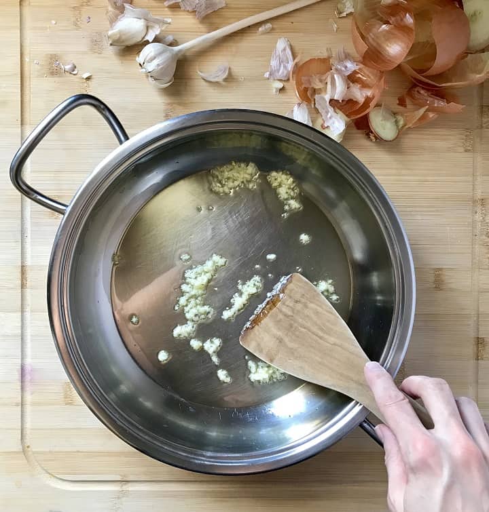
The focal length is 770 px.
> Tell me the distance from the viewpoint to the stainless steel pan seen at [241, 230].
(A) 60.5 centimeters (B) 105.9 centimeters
(A) 60.5 centimeters
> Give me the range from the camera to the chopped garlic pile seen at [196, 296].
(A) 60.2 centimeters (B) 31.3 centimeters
(A) 60.2 centimeters
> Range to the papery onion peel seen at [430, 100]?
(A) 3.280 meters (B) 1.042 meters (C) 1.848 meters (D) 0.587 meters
(D) 0.587 meters
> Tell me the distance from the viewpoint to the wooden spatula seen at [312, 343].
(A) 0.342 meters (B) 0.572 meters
(B) 0.572 meters
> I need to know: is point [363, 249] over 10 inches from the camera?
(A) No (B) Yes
(B) Yes
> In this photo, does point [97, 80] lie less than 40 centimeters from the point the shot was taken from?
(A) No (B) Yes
(A) No
